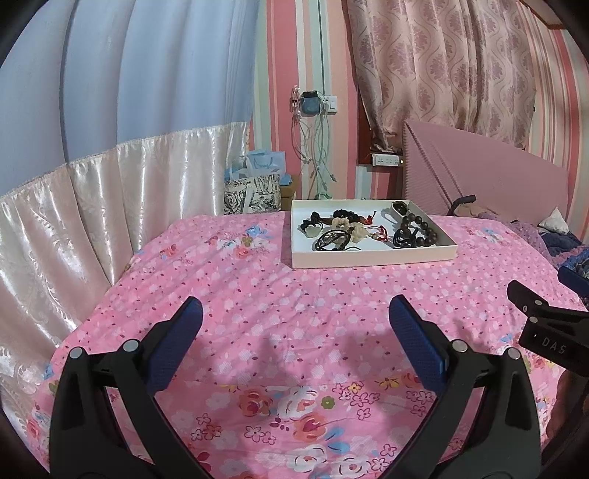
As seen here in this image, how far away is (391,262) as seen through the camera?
0.378m

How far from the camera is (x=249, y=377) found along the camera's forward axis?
0.679ft

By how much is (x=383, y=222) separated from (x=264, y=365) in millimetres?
430

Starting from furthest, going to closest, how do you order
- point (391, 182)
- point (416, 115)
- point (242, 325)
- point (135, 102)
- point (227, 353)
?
1. point (391, 182)
2. point (416, 115)
3. point (135, 102)
4. point (242, 325)
5. point (227, 353)

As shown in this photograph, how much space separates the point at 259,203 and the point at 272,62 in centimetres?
75.4

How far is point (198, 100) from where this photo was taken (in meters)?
0.512

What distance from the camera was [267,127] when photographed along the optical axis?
1070 millimetres

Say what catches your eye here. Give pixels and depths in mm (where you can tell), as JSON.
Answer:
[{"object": "satin curtain", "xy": [92, 206]}, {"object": "watch", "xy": [399, 208], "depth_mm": 536}, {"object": "shallow white tray", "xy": [372, 258], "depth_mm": 373}, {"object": "pink floral bedspread", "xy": [295, 313], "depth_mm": 295}, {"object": "dark wooden bead bracelet", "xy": [420, 227]}]

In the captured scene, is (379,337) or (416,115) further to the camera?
(416,115)

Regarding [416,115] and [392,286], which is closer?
[392,286]

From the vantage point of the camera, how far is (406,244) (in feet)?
1.354

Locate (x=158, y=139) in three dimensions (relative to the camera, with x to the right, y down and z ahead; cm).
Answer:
(-30.1, -21.1, 40.9)

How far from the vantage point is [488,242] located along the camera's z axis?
40.2 centimetres

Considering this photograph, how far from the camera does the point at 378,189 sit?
1180 mm

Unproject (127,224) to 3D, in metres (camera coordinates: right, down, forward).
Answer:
(-0.372, -0.023, 0.407)

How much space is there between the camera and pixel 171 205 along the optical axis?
56.3 cm

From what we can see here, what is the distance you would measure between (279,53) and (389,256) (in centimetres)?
109.3

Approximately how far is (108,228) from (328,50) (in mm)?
1165
